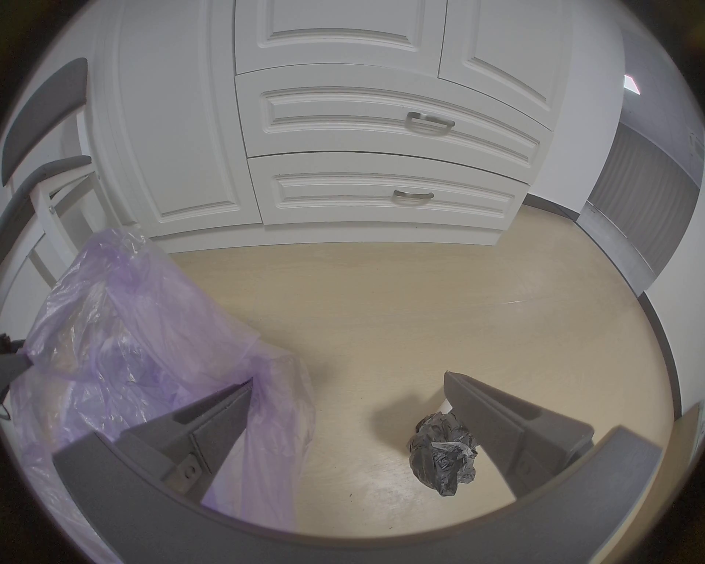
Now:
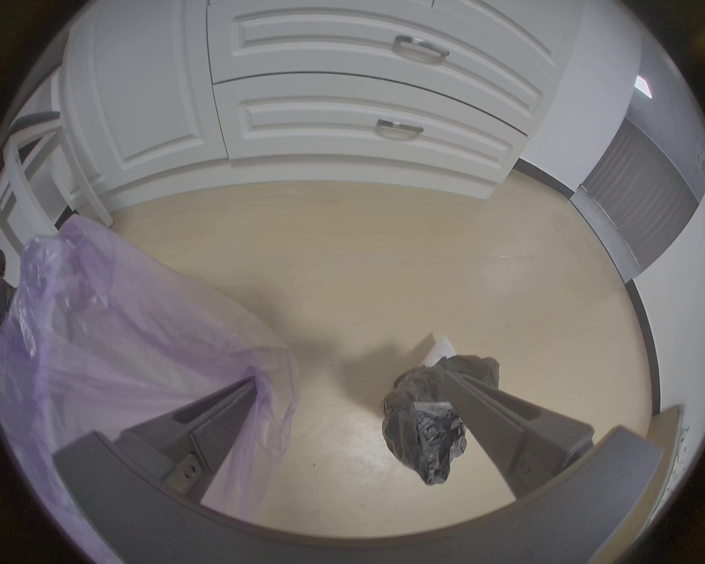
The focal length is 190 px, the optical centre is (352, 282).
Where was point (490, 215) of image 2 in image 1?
[498, 261]
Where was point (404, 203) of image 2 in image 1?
[419, 261]
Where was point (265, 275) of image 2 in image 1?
[303, 336]
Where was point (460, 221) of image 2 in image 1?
[470, 273]
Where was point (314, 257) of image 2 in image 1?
[344, 319]
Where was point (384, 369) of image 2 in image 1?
[407, 415]
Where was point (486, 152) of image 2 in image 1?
[491, 205]
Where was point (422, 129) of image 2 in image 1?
[432, 195]
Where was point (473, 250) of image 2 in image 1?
[483, 301]
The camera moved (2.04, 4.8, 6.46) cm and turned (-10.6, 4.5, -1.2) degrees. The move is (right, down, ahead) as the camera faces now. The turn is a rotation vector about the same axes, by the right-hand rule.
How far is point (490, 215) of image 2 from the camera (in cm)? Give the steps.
In image 1: (498, 261)
Lens distortion: too large to triangulate
Depth by eye ≈ 51.7 cm
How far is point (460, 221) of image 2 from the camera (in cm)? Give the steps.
In image 1: (470, 273)
Lens distortion: too large to triangulate
Depth by eye ≈ 46.1 cm
